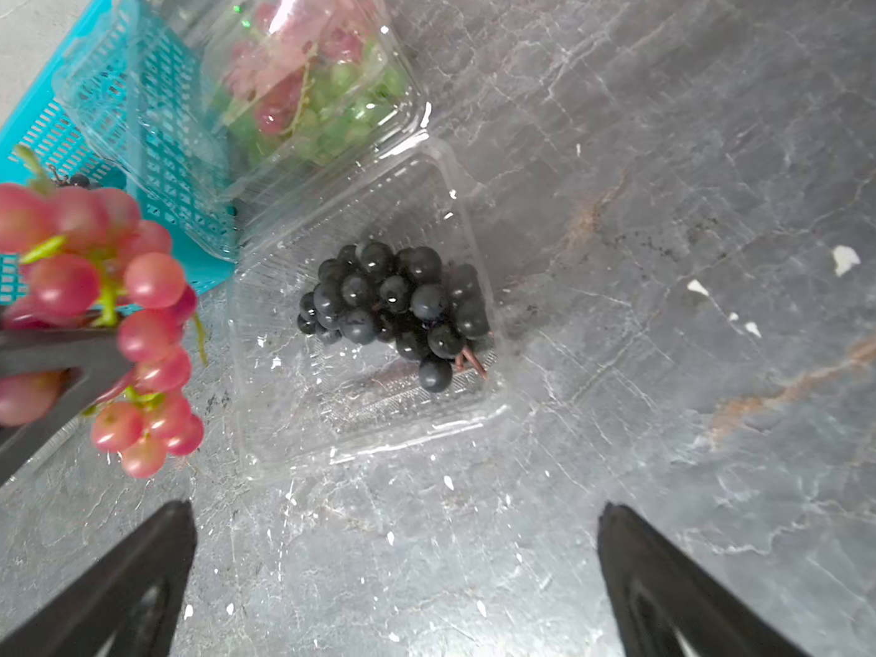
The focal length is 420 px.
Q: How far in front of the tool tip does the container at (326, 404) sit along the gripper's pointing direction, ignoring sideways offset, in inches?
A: Approx. 6.3 in.
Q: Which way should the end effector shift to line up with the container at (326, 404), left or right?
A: Left.
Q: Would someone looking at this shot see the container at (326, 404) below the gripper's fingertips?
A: No.
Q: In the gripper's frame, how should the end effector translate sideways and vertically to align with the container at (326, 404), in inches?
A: Left 2.1 in and down 4.3 in.
